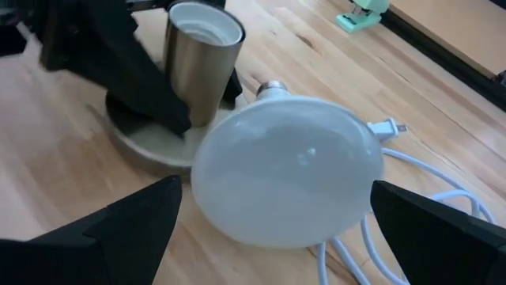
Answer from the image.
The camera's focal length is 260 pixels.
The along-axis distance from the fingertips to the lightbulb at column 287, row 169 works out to 0.006 m.
